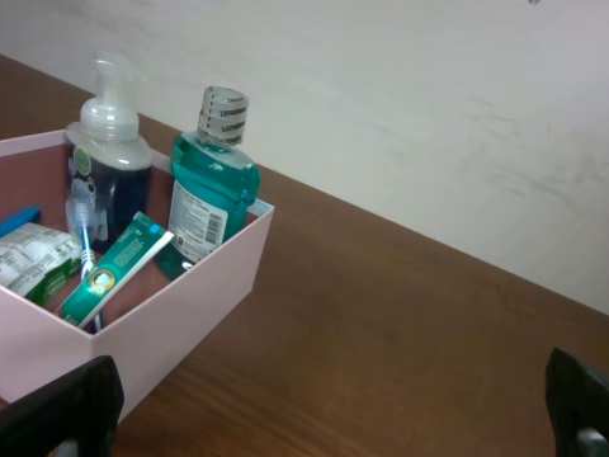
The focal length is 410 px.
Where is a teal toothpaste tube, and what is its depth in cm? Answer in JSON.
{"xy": [146, 236], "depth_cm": 32.7}
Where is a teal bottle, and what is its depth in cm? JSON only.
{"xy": [216, 185], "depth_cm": 30.1}
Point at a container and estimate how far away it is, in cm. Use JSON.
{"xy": [8, 343], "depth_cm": 21.1}
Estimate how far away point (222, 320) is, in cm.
34.9
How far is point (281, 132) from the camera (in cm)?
64.4
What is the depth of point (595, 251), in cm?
56.7
